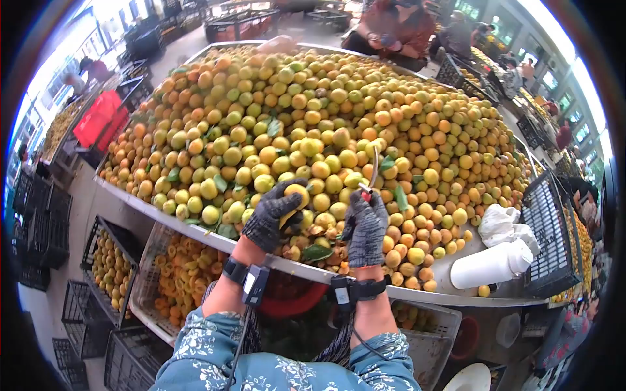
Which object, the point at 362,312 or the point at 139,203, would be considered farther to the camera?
the point at 139,203

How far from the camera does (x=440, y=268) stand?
45.7cm

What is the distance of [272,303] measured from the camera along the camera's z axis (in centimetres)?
68.4

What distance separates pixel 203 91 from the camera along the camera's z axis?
1.628 ft

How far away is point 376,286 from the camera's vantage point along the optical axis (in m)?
0.303

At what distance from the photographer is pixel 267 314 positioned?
0.689 metres

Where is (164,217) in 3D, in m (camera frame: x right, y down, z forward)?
(-0.381, 0.026, 0.418)

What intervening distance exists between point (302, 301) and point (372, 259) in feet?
1.457

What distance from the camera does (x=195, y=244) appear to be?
24.17 inches

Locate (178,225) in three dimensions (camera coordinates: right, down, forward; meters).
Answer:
(-0.330, 0.045, 0.416)

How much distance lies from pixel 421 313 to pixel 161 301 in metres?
1.091

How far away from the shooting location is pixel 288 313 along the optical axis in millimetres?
662

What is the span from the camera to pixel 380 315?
0.292m

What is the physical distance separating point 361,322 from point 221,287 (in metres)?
0.254

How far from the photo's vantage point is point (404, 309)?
1.977ft

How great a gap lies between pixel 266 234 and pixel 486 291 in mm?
646

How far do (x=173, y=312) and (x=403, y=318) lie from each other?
86.0 cm

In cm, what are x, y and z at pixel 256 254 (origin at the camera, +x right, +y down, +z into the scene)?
(-9.4, 8.1, 32.9)

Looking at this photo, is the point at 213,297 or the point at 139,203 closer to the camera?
the point at 213,297

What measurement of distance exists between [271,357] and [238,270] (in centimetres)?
18.1
